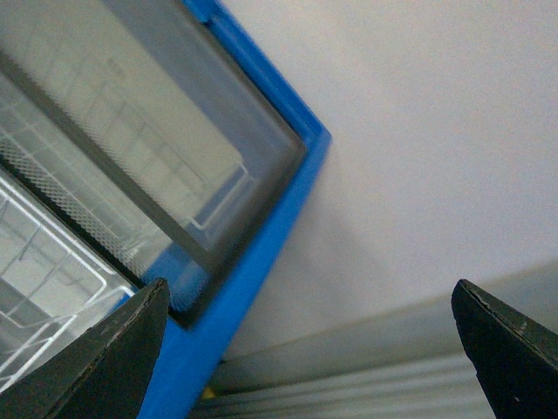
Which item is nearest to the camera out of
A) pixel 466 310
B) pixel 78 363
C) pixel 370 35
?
pixel 78 363

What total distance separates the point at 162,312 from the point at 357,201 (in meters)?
0.54

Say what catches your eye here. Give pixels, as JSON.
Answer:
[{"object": "lid", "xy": [131, 113]}]

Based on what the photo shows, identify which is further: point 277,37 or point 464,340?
point 277,37

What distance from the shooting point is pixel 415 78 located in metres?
0.48

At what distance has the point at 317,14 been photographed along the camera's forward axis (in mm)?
498

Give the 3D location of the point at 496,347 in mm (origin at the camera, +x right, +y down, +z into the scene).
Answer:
(52, 32, 82)

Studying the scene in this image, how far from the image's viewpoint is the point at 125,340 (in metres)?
0.08

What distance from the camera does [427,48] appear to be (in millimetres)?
456

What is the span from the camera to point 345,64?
0.52 metres

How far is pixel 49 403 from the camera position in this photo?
59 mm

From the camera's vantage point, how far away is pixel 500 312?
8.2cm

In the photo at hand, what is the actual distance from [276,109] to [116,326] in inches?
19.02

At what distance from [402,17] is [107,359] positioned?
0.51 meters

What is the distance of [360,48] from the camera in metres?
0.49

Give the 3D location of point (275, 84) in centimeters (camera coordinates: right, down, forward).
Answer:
(-0.6, -19.2, 51.4)

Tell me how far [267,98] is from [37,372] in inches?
19.61

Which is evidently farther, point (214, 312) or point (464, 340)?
point (214, 312)
